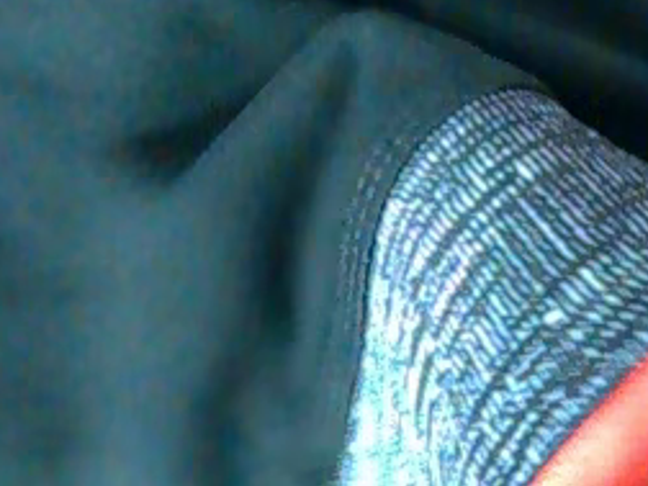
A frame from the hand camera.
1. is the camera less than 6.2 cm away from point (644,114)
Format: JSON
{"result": false}
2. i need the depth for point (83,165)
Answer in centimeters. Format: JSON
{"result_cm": 21.4}
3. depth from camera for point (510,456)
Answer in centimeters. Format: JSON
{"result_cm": 8.2}
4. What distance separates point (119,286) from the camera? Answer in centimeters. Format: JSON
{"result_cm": 20.6}
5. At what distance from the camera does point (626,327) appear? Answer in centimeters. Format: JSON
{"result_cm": 7.9}
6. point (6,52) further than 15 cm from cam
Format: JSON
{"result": true}
